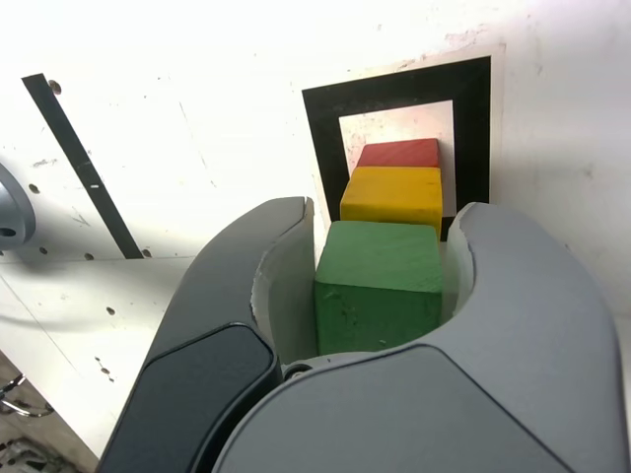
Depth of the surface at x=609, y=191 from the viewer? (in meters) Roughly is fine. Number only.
0.20

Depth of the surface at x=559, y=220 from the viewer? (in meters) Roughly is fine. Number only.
0.22

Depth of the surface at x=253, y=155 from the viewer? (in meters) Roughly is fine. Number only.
0.25

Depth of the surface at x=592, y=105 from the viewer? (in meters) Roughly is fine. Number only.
0.19

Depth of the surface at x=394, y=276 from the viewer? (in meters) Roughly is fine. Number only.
0.12

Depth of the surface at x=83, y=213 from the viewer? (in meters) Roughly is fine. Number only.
0.31

